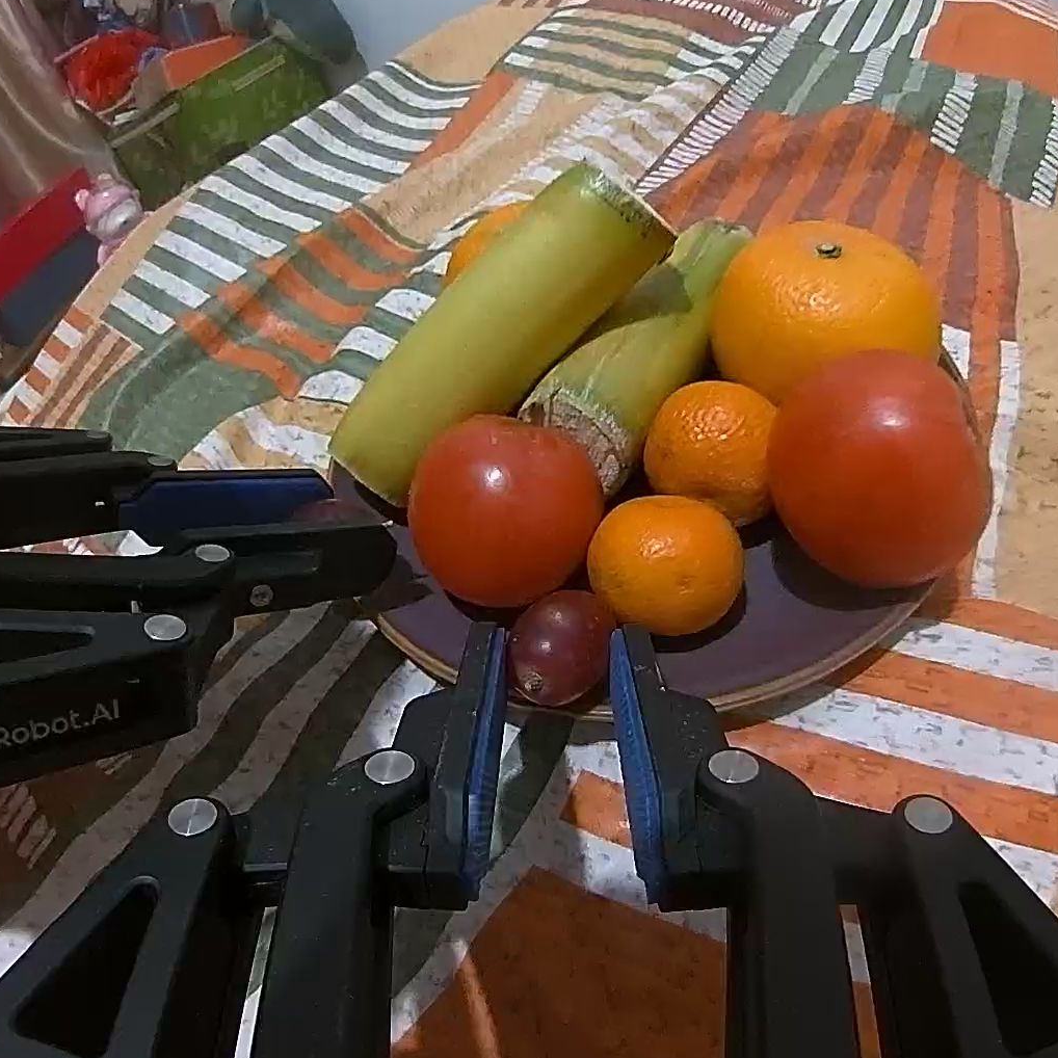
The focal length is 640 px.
<question>Would a ruler show the tomato seen at (503, 498) as wider than 6 cm?</question>
<answer>no</answer>
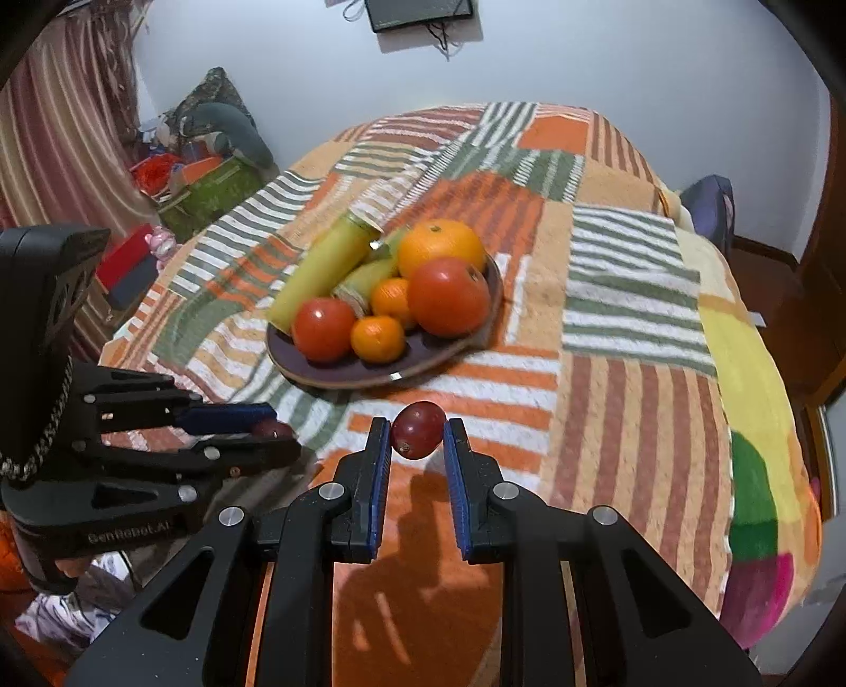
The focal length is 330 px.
<question>Would a ruler show the small dark red fruit seen at (418, 425) as wider than 4 cm?</question>
<answer>no</answer>
